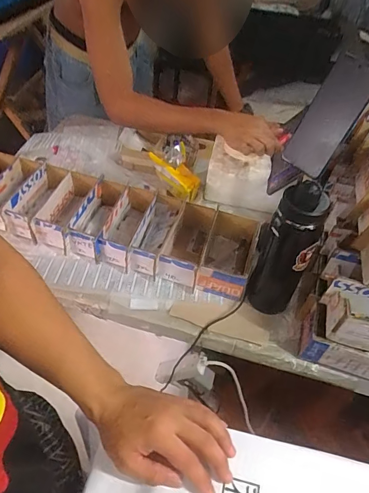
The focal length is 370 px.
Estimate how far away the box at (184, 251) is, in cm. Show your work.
Opposite edges: (196, 203), (171, 281)
True span ~ 16.2 cm
Span in pixels = sqrt((196 - 171)**2 + (281 - 203)**2) = 82 px
Distance = focal length * true span / span in pixels = 370 * 16.2 / 82 = 73.1 cm
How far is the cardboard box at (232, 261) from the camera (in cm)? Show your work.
Opposite edges: (240, 216), (216, 295)
True span ~ 16.1 cm
Span in pixels = sqrt((240 - 216)**2 + (295 - 216)**2) = 83 px
Distance = focal length * true span / span in pixels = 370 * 16.1 / 83 = 71.8 cm
